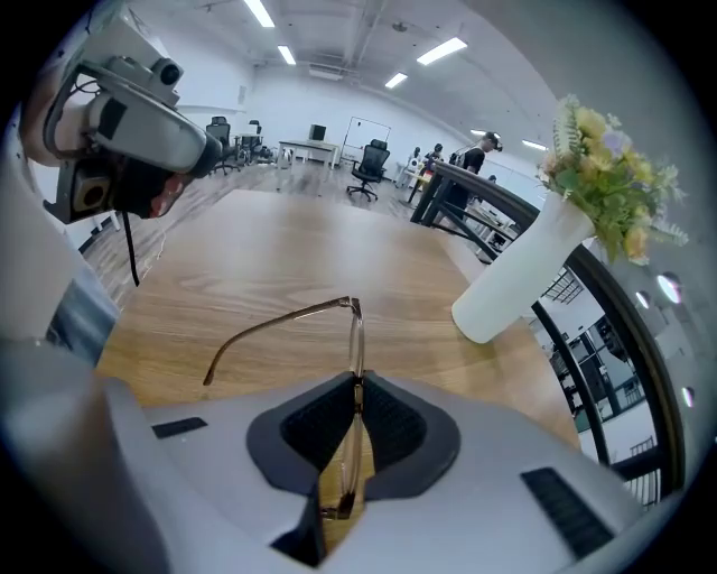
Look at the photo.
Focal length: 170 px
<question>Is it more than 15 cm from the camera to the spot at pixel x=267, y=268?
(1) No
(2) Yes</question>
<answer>2</answer>
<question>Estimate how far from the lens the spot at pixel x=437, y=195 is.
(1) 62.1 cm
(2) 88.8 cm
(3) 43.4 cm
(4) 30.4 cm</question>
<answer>2</answer>
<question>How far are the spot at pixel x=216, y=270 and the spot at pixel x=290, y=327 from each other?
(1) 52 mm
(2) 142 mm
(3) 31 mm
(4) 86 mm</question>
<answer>2</answer>
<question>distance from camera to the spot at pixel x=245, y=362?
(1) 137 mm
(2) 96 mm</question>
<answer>1</answer>
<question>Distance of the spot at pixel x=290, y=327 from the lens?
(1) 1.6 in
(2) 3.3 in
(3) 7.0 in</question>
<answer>3</answer>
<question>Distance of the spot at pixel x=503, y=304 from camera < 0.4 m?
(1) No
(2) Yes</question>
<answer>2</answer>
